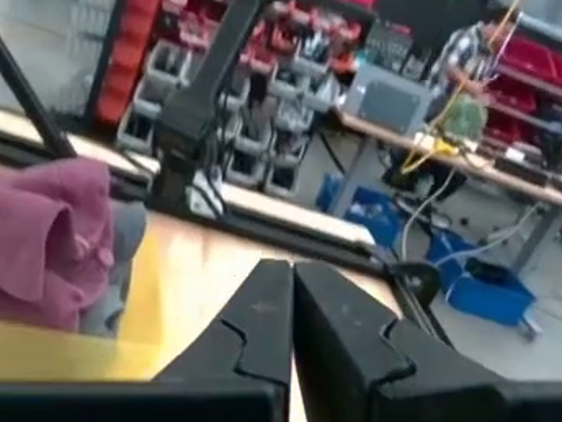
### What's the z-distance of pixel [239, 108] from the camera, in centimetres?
Around 207.2 centimetres

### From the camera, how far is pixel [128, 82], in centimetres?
Around 214.6 centimetres

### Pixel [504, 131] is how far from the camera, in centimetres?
Around 392.0 centimetres

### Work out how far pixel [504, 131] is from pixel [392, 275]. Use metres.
Around 3.505 metres

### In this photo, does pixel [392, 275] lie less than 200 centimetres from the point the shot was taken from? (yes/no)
Yes

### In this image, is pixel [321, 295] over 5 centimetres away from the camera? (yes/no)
Yes

